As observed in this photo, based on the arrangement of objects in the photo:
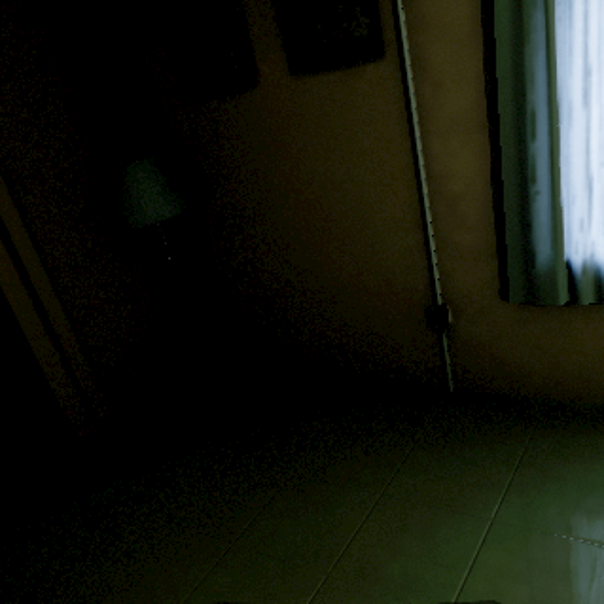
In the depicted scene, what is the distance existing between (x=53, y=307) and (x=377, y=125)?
198 cm

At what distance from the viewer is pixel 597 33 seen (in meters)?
2.31

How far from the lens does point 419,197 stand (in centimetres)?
298

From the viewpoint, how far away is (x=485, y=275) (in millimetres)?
2968

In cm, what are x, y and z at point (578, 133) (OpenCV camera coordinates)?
(105, -62, 246)

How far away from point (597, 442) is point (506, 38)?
5.63ft

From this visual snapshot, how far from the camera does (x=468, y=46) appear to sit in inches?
102

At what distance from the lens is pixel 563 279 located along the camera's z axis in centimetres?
274

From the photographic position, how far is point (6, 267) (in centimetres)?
316

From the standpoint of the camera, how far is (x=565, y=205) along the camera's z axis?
2.61 metres

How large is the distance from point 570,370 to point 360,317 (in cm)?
112

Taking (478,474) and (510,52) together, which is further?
(478,474)

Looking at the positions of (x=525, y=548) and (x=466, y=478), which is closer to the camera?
(x=525, y=548)

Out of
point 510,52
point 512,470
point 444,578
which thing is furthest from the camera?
point 512,470

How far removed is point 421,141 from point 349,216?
0.55 metres

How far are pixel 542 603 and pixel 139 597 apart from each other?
160 cm

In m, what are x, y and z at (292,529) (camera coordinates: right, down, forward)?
(-0.04, 1.03, 2.61)

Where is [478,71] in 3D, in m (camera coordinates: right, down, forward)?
(0.71, -0.91, 2.62)

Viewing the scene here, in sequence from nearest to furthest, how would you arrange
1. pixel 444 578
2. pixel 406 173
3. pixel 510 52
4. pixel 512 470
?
1. pixel 444 578
2. pixel 510 52
3. pixel 512 470
4. pixel 406 173

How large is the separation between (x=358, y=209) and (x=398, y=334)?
723mm

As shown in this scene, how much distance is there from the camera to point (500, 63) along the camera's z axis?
8.23 ft

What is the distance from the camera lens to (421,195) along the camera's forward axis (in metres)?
2.97

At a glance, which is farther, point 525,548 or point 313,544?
point 313,544
